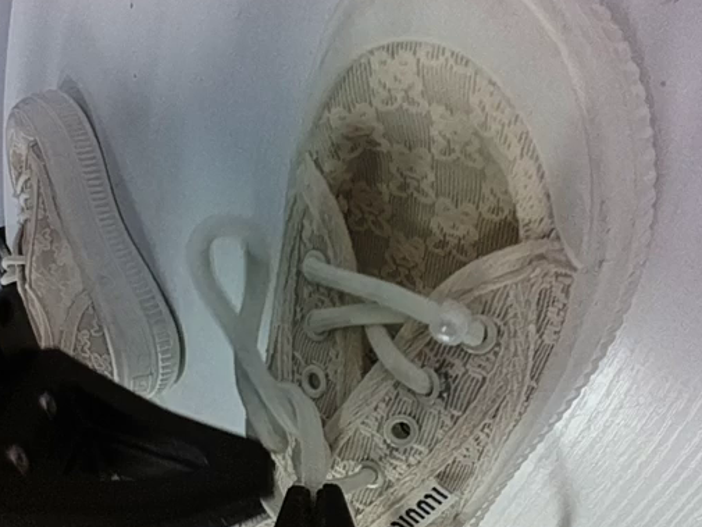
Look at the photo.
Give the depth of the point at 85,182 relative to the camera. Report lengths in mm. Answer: Around 276 mm.
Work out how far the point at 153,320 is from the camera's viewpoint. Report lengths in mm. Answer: Around 264 mm.
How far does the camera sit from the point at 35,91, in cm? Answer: Around 37.6 cm.
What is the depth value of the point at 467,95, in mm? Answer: Around 92 mm.
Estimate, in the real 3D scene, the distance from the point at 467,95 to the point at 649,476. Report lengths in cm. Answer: Around 13.1 cm.
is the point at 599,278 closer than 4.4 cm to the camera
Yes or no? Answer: No.
